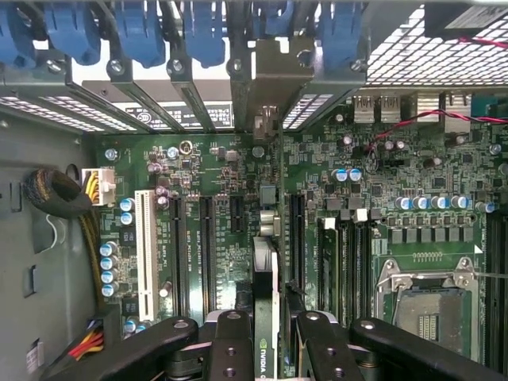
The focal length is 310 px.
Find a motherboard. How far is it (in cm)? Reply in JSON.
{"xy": [375, 230], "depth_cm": 22.1}
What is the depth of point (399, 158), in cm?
21.9
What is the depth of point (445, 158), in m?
0.222
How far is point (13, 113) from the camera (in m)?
0.139
